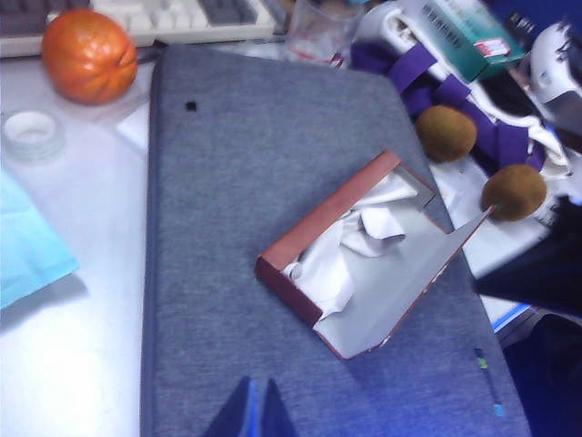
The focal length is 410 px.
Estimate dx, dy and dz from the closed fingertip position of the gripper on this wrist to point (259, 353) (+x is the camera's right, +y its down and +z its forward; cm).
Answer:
(-1.8, 5.4, 18.9)

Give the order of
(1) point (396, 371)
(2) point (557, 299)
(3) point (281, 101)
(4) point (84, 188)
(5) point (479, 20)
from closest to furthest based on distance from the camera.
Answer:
(2) point (557, 299) → (1) point (396, 371) → (4) point (84, 188) → (3) point (281, 101) → (5) point (479, 20)

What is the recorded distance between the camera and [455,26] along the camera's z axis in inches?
19.39

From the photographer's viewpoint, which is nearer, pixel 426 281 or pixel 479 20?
pixel 426 281

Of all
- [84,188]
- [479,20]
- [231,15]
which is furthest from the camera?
[479,20]

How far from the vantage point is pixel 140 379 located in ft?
0.889

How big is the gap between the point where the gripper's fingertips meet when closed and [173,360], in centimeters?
18.9

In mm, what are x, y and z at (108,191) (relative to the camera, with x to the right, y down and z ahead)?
(-158, -23, 345)

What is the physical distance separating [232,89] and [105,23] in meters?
0.121

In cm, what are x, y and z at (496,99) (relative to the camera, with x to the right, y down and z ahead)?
(25.7, -15.5, 53.8)

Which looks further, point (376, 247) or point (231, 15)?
point (231, 15)

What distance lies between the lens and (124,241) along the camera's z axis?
323 mm

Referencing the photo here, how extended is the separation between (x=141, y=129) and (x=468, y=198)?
0.360m

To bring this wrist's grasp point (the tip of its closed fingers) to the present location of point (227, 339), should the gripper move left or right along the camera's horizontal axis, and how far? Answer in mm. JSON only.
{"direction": "left", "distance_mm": 39}

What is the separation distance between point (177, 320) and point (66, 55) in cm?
24.1

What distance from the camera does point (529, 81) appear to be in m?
0.551

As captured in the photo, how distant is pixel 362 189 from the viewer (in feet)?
1.123

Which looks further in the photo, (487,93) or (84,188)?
(487,93)

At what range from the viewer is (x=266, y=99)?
0.416 meters

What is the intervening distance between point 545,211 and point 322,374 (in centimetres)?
35.2

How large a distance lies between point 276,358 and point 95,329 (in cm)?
12.5

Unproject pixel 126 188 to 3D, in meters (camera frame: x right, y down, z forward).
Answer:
(-0.146, -0.026, 0.351)

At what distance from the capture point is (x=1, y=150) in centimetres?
33.3

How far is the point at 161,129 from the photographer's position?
363 mm

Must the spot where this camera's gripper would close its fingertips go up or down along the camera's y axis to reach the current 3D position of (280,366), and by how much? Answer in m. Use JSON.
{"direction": "down", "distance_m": 0.062}

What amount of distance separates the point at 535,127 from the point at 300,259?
1.266 ft

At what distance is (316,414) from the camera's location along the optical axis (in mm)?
271
